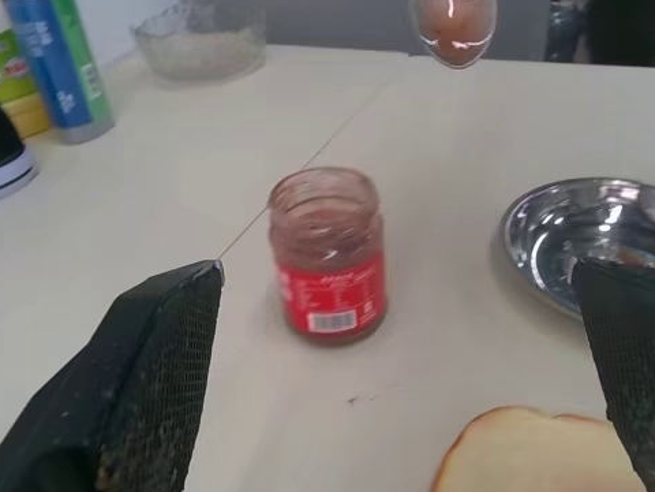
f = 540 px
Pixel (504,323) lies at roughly 28.5 centimeters from the camera.
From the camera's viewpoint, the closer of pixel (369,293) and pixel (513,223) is pixel (369,293).
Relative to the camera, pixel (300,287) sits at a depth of 26.2 centimeters.
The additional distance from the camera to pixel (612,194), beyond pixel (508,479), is 12.4 centimeters.
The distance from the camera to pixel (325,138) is 48.8 centimeters.
